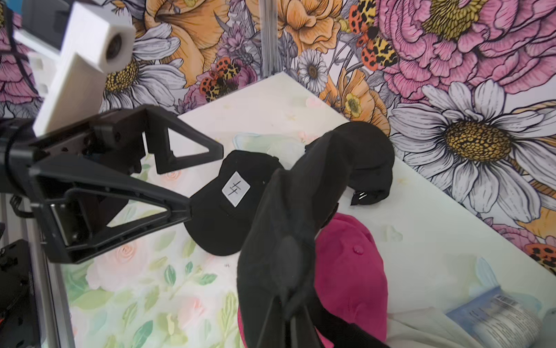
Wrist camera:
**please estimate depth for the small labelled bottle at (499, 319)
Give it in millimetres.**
The small labelled bottle at (499, 319) sits about 335 millimetres away.

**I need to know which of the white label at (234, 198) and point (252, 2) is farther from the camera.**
Point (252, 2) lies farther out.

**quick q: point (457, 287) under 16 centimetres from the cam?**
No.

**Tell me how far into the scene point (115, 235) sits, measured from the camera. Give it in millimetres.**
Roughly 156 millimetres.

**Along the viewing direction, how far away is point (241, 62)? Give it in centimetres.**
Around 72.2 centimetres.

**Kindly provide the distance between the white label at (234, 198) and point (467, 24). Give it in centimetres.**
Roughly 47.4 centimetres.

